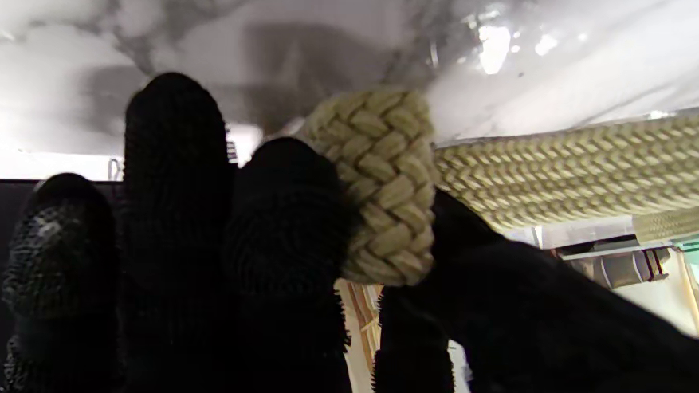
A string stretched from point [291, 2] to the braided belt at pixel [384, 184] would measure four centimetres.
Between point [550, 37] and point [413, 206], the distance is five centimetres.
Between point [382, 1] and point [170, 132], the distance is four centimetres.
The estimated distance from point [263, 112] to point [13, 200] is eight centimetres.
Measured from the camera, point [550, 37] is ten centimetres away.
